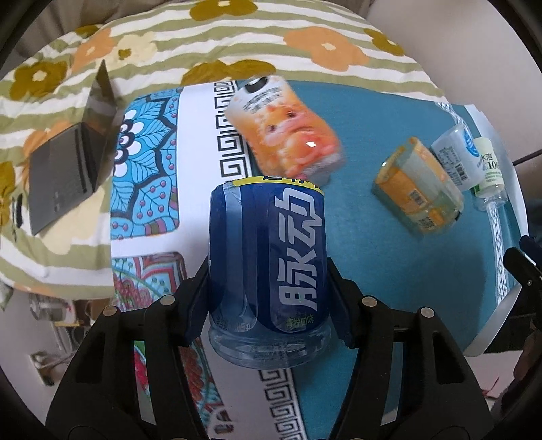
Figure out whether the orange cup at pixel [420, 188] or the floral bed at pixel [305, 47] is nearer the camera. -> orange cup
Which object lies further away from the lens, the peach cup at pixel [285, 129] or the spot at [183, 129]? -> spot at [183, 129]
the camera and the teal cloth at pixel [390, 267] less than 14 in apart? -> Yes
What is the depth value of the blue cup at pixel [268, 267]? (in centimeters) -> 7.8
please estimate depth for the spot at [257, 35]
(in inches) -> 19.1
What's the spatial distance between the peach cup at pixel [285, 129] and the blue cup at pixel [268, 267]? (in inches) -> 3.3
